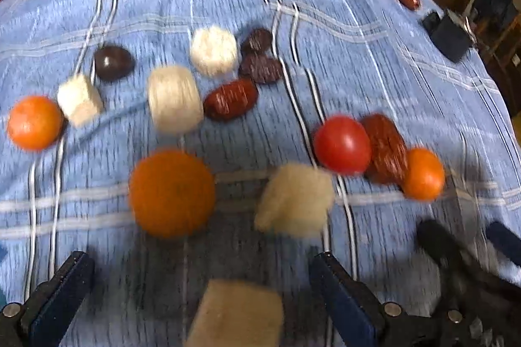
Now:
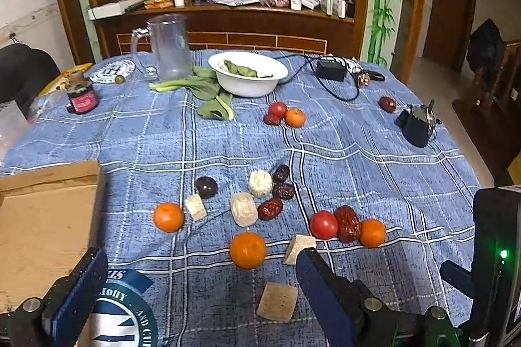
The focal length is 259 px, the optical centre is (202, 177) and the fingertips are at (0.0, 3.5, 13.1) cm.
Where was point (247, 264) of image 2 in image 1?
[164, 227]
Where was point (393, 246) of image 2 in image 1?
[444, 204]
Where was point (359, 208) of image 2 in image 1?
[398, 125]
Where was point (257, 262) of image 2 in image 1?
[186, 224]
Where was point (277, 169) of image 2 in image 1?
[249, 34]
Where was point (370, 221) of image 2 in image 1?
[422, 152]
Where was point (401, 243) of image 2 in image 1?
[456, 200]
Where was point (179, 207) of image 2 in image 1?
[50, 102]
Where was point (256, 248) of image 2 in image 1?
[185, 192]
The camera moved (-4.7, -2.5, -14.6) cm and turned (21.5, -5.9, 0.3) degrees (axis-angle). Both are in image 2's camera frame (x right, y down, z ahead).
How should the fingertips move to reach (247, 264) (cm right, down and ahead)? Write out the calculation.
Same point in image 1: (164, 227)
Lens distortion: small
Without the rotation = (164, 227) rotated by (-21.5, 5.9, -0.3) degrees = (188, 341)
Disparity in y = 341 - 264 = 77 px
Pixels from centre = 341 - 177 = 164 px
Depth = (focal length * move down - pixels from centre * move ahead) / disparity = (259 * (-2.5) - 164 * (-14.6)) / 77 = (-647.5 - (-2394.4)) / 77 = 1746.9 / 77 = 22.7 cm
Right of the camera ≈ 4.2 cm
Down from the camera ≈ 7.9 cm
From the fingertips = (right, down, depth) - fingertips = (4.2, 7.9, 22.7) - (0.0, 3.5, 13.1) = (4.2, 4.4, 9.6) cm
Is that point where the fingertips would close? no
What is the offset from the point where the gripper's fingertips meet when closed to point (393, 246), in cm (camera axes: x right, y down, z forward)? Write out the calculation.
Same point in image 1: (444, 204)
Lens distortion: too large to triangulate
Estimated depth ≈ 23.0 cm
Right of the camera ≈ 21.9 cm
Down from the camera ≈ 7.9 cm
From the fingertips = (right, down, depth) - fingertips = (21.9, 7.9, 23.0) - (0.0, 3.5, 13.1) = (21.9, 4.4, 9.9) cm
Is that point where the fingertips would close? no
